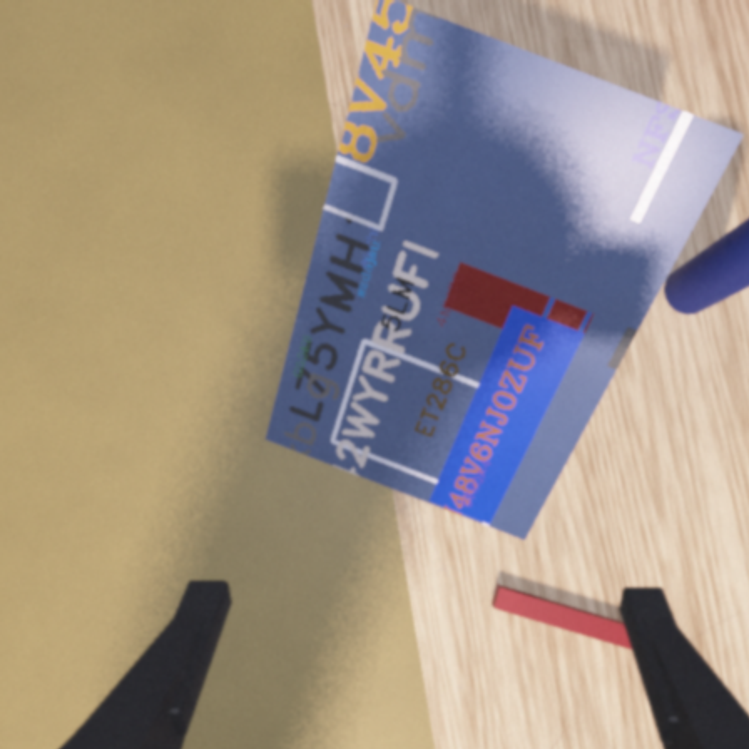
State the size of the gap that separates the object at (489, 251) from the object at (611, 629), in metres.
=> 0.023
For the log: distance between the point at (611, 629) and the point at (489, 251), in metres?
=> 0.177
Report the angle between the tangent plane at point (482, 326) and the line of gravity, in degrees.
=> 55
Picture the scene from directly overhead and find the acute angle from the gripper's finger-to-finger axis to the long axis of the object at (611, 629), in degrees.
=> 16
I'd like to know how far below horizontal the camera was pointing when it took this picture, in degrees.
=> 82
